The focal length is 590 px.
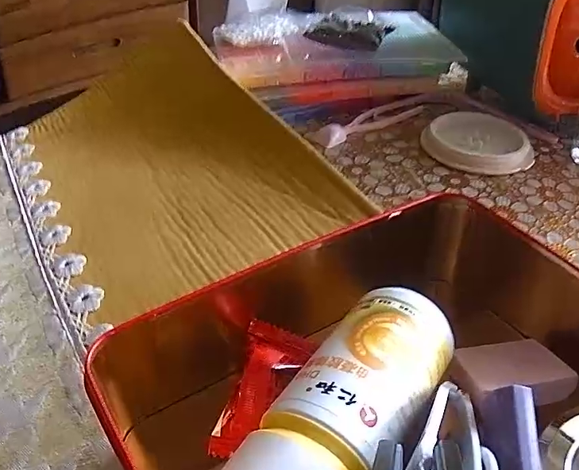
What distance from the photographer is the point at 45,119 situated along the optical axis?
493mm

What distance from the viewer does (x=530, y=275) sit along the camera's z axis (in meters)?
0.246

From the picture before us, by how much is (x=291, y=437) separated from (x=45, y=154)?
36.3 centimetres

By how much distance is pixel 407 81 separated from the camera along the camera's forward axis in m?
0.469

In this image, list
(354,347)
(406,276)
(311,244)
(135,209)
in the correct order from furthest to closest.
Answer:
(135,209) → (406,276) → (311,244) → (354,347)

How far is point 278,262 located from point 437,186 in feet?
0.639

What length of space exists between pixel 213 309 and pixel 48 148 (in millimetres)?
306

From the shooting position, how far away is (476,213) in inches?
10.21

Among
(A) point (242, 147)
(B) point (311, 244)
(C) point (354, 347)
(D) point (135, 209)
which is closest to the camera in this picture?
(C) point (354, 347)

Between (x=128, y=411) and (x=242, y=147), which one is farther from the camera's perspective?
(x=242, y=147)

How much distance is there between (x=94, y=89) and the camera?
499 millimetres

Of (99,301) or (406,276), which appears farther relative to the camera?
(99,301)

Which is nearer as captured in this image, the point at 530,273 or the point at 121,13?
the point at 530,273

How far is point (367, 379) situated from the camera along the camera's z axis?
0.194m

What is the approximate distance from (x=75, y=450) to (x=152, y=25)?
1412 millimetres

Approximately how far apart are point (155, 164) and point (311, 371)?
0.871 ft

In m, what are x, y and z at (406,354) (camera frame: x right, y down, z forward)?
(0.041, 0.042, 0.204)

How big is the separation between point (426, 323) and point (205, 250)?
16.2cm

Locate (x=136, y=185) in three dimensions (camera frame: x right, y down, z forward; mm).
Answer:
(-107, -36, 403)

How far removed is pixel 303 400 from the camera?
18.8 cm

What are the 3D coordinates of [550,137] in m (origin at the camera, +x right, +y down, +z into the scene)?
(0.206, -0.083, 0.443)

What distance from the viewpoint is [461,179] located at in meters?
0.400

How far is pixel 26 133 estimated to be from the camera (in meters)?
0.482
